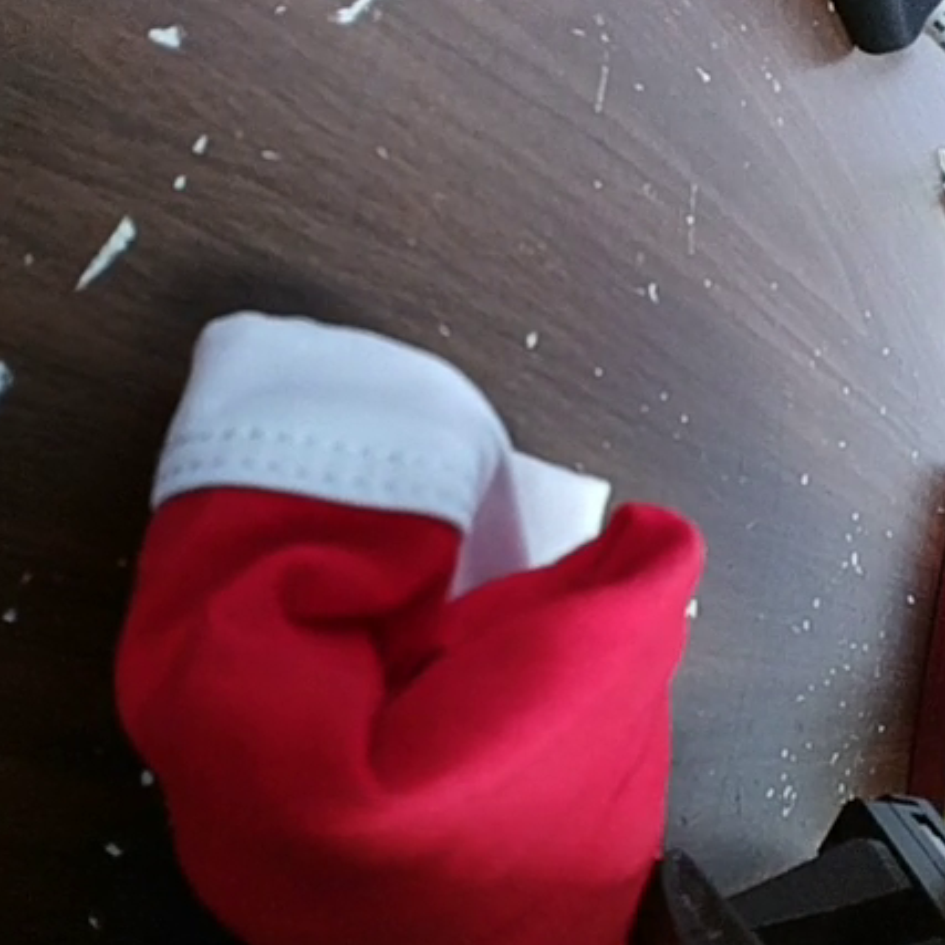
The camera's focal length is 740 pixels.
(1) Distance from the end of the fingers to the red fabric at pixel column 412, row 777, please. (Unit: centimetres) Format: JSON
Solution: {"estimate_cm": 4.5}
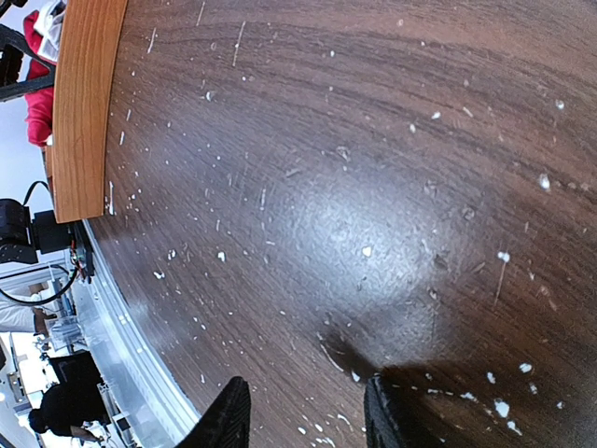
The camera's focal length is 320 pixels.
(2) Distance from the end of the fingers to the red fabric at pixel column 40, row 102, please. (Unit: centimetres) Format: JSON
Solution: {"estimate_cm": 30.6}
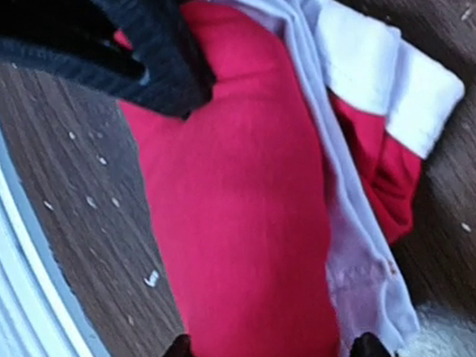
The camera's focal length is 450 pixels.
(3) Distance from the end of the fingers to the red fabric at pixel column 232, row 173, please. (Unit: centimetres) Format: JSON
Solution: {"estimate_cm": 4.4}
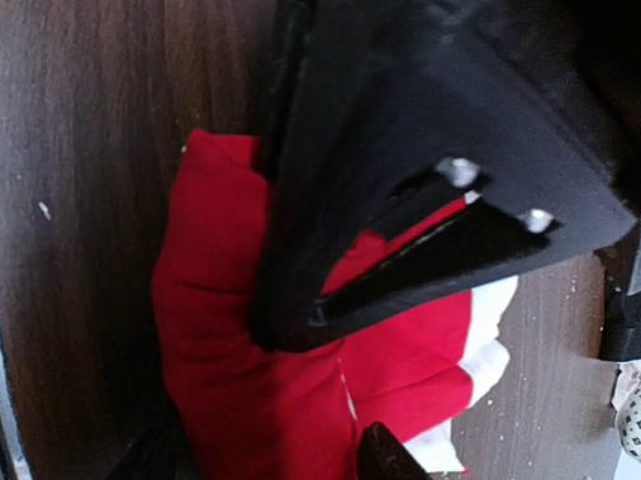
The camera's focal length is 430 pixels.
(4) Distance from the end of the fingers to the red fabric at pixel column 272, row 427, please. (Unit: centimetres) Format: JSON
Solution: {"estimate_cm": 0.6}
